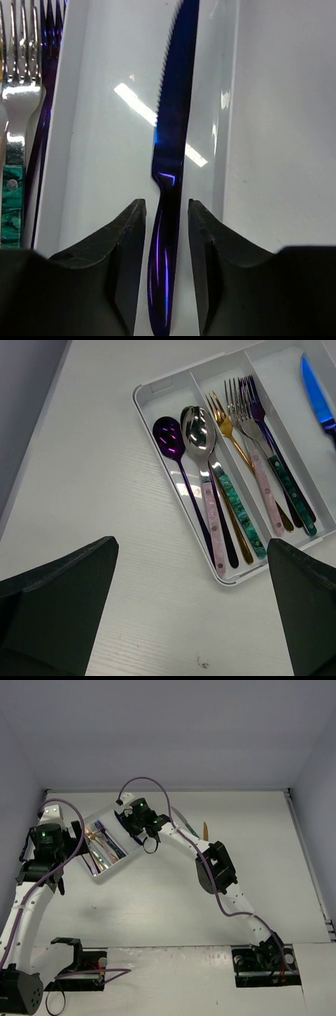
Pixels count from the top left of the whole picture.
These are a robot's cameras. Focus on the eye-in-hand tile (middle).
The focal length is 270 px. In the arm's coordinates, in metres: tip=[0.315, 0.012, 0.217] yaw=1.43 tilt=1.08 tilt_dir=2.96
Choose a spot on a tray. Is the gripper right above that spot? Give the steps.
Tray: at (170, 387)
Spot straight below the gripper: (186, 556)
Gap right in the image: about -0.025 m
Gap up in the image: about 0.219 m
Image right, in the arm's axes = (cos(yaw), sin(yaw)) = (cos(1.43), sin(1.43)) = (0.140, 0.990)
Image up, in the arm's axes = (-sin(yaw), cos(yaw)) = (-0.990, 0.140)
Move = gap right * image right + gap up * image up = -0.025 * (0.140, 0.990) + 0.219 * (-0.990, 0.140) = (-0.220, 0.006) m
New position = tip + move = (0.315, 0.012) + (-0.220, 0.006) = (0.095, 0.018) m
Length of the move = sqrt((-0.220)^2 + 0.006^2) = 0.220 m
Lined up (within 0.02 m)? 0.220 >= 0.02, so no
